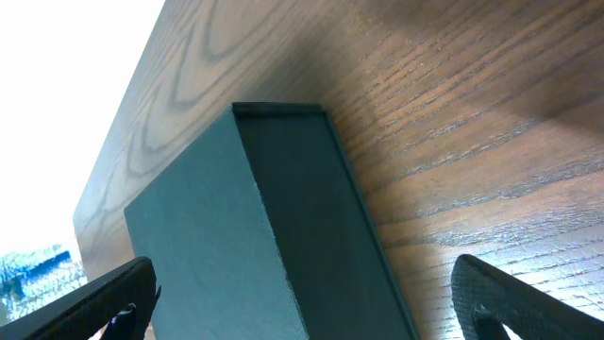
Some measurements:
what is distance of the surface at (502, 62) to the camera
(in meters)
0.14
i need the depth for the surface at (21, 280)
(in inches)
34
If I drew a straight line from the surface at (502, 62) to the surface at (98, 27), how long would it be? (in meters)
0.42
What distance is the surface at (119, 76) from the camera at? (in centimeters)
44
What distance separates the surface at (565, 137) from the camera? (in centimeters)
13
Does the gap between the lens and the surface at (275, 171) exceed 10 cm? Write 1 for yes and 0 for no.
1
